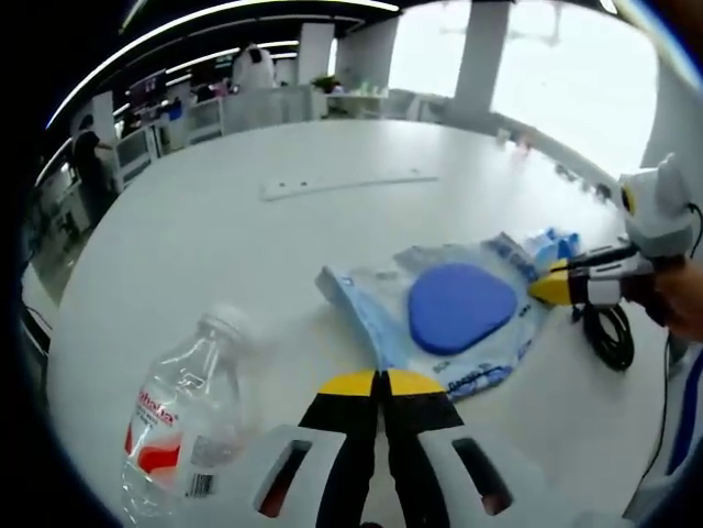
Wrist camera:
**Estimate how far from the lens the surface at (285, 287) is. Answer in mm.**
184 mm.

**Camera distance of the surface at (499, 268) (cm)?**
21.0 cm.

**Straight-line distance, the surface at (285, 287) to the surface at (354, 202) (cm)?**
15.3 cm.

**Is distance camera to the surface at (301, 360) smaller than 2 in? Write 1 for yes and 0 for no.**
0

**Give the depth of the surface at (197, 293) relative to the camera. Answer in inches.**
6.5 in.

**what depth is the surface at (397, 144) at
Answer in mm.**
524 mm.

